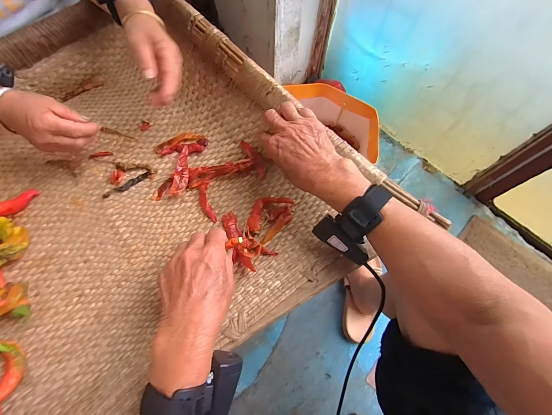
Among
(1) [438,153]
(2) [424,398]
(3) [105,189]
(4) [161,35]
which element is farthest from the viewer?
(1) [438,153]

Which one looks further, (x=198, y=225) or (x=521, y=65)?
(x=521, y=65)

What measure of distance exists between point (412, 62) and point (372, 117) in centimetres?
28.0

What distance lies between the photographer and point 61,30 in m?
0.45

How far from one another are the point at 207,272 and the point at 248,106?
287 millimetres

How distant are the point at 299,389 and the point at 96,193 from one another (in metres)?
0.62

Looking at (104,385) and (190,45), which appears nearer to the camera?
(104,385)

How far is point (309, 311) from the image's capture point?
723 millimetres

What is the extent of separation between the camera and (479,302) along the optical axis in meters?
0.24

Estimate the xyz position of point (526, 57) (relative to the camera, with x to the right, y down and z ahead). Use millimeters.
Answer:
(527, -315, 602)

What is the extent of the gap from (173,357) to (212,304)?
0.05 m

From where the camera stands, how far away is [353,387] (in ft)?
2.18

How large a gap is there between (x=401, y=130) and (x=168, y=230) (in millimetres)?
838

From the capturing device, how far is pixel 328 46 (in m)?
0.90

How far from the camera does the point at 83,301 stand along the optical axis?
1.168 feet

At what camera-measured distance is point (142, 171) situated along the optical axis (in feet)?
1.45

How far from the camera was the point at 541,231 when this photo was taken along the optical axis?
80.1cm

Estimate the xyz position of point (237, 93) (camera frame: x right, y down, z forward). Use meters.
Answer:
(-0.064, -0.184, 0.449)

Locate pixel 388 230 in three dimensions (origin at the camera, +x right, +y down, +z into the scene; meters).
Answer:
(0.114, 0.024, 0.287)

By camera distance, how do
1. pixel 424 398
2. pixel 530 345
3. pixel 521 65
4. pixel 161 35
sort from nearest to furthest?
pixel 530 345 → pixel 424 398 → pixel 161 35 → pixel 521 65

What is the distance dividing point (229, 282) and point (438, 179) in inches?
33.60

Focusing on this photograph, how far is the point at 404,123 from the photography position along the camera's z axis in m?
0.91

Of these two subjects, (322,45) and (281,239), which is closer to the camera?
(281,239)
